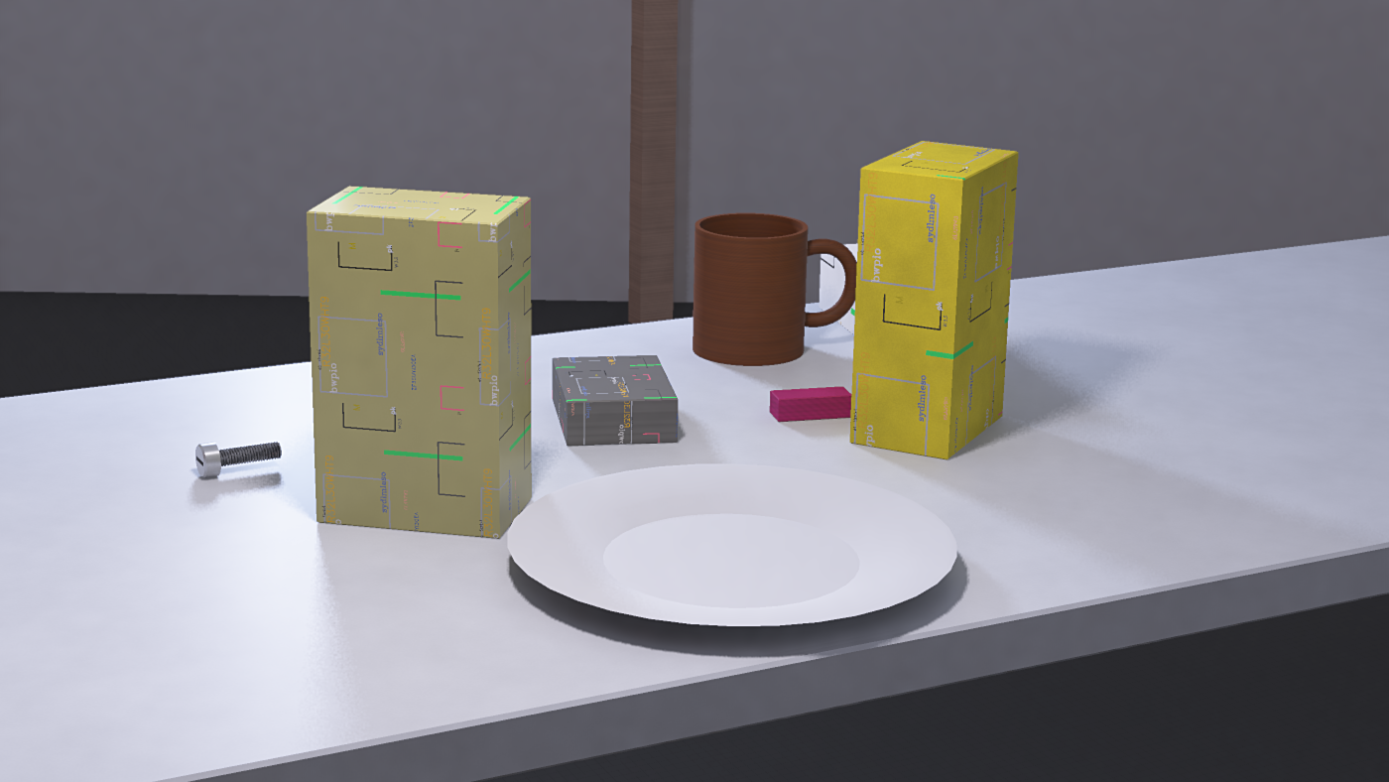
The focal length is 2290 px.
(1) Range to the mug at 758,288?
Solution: Close to 1.47 m.
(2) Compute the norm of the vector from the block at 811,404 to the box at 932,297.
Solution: Around 0.12 m, point to point.
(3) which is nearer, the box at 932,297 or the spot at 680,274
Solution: Closer: the box at 932,297
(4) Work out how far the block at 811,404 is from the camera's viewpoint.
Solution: Estimated at 1.38 m.
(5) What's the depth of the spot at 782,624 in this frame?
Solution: Estimated at 1.04 m.
